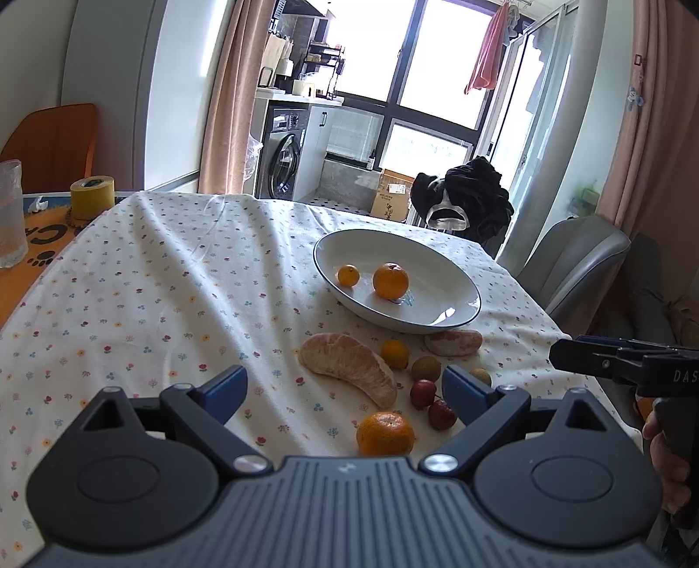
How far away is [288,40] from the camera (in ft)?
6.768

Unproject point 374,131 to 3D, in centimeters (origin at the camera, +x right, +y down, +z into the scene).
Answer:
(26.2, -144.4, 267.1)

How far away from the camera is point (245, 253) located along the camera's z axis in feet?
1.306

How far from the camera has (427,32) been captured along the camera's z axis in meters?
2.042

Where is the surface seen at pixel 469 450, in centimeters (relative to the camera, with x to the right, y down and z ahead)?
(2.7, 3.5, 6.1)

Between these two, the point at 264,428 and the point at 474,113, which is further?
the point at 474,113

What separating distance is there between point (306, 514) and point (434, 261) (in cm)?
42.6

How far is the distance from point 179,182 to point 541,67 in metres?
2.305

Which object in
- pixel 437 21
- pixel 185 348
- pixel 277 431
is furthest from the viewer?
pixel 437 21

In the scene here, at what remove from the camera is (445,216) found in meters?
1.278

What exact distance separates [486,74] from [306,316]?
2111mm

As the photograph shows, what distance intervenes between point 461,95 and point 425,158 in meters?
0.692

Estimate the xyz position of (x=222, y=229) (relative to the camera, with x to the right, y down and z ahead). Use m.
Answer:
(-0.177, -0.090, 0.440)

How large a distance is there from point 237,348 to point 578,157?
57.93 inches

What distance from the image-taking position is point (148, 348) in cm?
23.6

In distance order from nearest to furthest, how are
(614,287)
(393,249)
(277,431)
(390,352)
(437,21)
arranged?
(277,431)
(390,352)
(393,249)
(614,287)
(437,21)

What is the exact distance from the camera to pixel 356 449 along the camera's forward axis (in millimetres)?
215

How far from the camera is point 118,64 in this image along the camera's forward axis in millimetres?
627

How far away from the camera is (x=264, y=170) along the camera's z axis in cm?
167.4

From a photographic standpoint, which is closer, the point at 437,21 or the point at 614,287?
the point at 614,287

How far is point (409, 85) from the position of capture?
7.713 ft

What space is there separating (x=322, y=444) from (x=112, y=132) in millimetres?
1087

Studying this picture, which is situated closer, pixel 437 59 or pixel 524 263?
pixel 524 263
